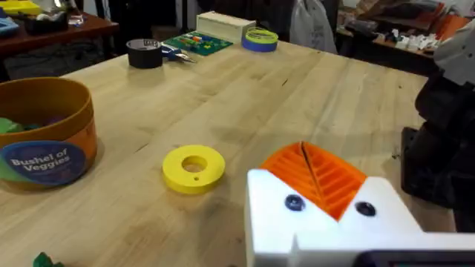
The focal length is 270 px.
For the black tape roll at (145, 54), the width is 0.077 m.
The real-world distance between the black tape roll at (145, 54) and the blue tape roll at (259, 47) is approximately 0.367 m.
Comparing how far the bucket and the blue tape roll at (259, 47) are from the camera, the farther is the blue tape roll.
